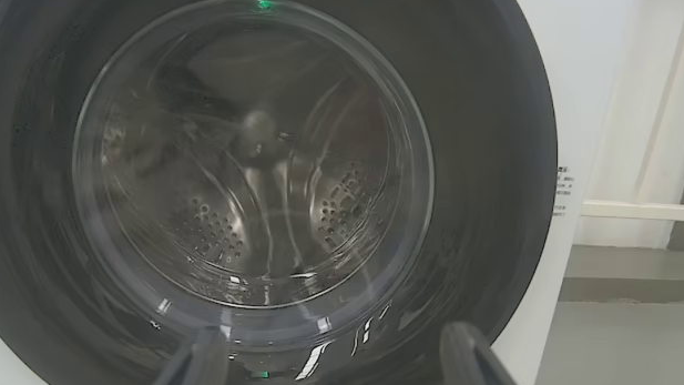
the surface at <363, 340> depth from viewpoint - 0.496 meters
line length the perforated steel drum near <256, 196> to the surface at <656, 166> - 1.563 meters
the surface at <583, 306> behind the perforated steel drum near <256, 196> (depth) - 0.929 meters
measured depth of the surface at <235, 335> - 0.510 meters
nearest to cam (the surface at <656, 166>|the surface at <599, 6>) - The surface at <599, 6>
